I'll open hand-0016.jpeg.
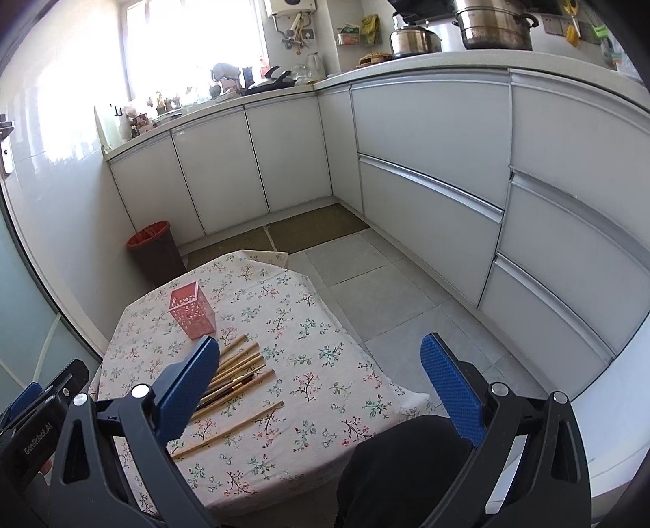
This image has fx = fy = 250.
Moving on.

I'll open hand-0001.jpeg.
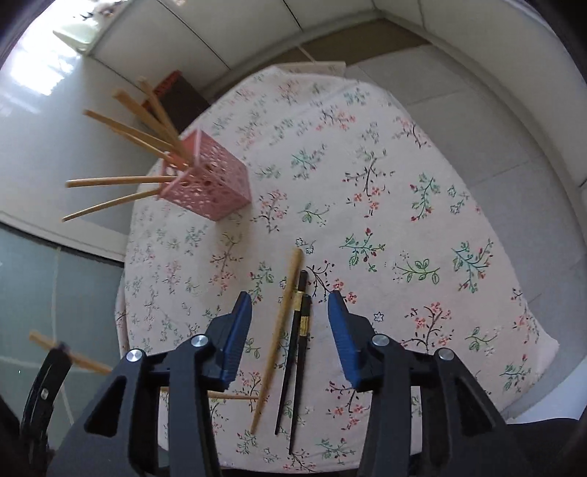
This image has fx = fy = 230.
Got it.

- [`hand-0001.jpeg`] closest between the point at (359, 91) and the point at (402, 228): the point at (402, 228)
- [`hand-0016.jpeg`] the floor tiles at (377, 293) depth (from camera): 91 cm
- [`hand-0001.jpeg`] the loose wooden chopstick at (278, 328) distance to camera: 23 cm
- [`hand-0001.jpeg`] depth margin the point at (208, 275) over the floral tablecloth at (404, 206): 9 cm
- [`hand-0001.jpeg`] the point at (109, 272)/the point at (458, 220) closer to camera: the point at (458, 220)
